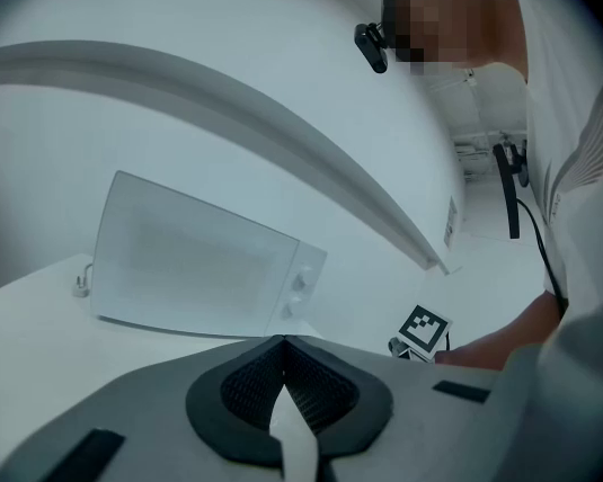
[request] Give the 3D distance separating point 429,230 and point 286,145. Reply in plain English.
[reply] The distance of point 429,230 from point 286,145 is about 140 cm.
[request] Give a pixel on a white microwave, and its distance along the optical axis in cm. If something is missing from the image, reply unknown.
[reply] 203,266, 26 cm
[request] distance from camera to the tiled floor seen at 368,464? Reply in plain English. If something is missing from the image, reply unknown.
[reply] unknown
